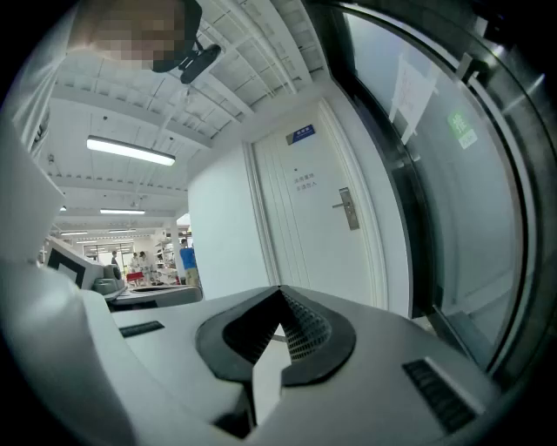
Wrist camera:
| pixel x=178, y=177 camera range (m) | 2.66 |
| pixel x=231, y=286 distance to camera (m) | 1.54 |
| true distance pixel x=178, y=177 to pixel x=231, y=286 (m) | 2.89 |
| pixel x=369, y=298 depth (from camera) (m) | 0.85 |
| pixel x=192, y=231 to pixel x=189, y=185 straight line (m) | 0.89 |
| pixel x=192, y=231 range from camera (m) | 2.05 |
